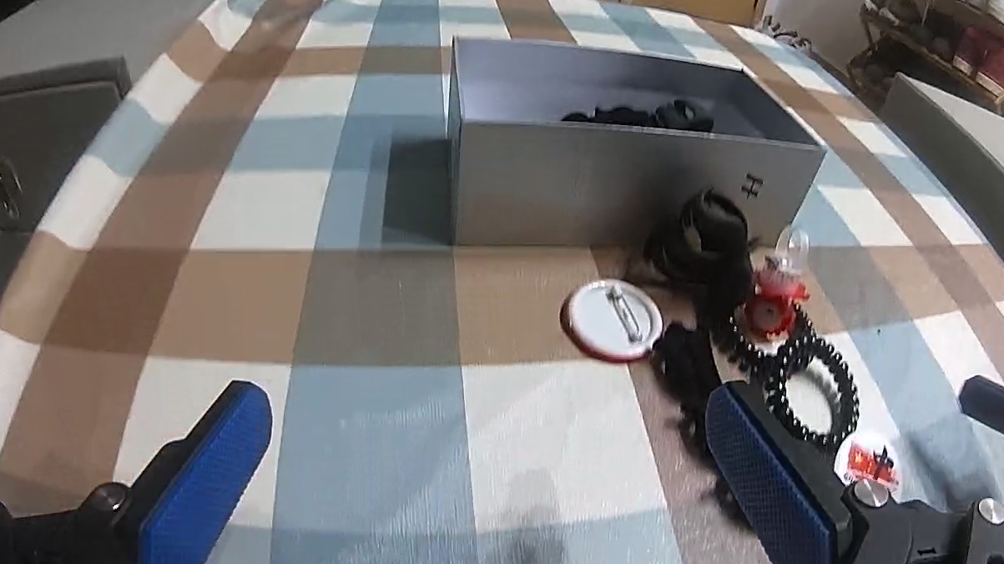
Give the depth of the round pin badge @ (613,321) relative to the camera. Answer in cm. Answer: 20.3 cm
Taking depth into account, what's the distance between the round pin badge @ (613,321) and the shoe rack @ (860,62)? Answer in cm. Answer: 185.1 cm
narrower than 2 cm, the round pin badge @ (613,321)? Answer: nope
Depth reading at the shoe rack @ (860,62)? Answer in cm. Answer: 138.0 cm
